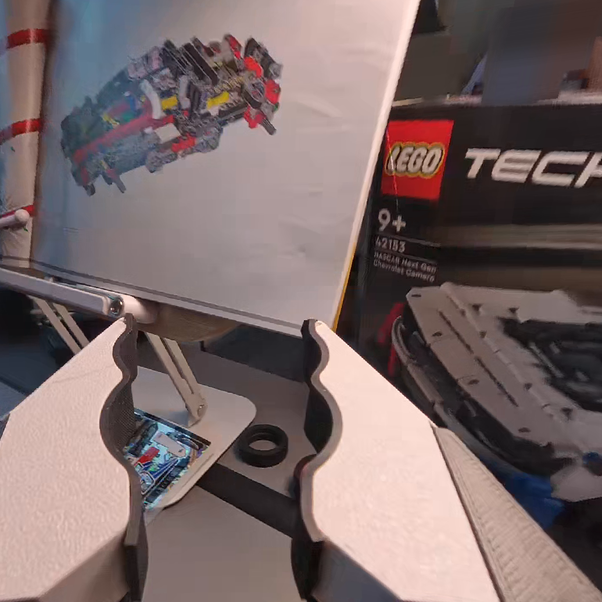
The nearer to the camera, of the spot at pixel (178, 8) and the spot at pixel (28, 312), is the spot at pixel (178, 8).
The range from the camera to the spot at pixel (447, 108) is 11.0 inches.
The depth at the spot at pixel (271, 34) is 10.2 inches.
The distance between the lens and the spot at pixel (207, 56) is 10.6 inches.
